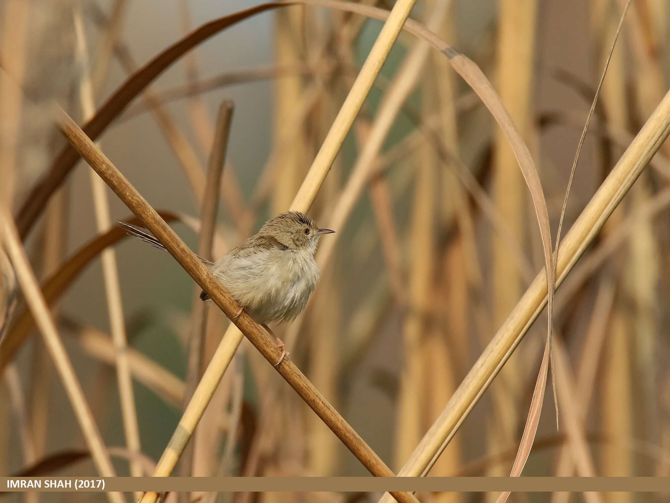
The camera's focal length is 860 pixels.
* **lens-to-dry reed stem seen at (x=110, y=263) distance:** 0.489 m
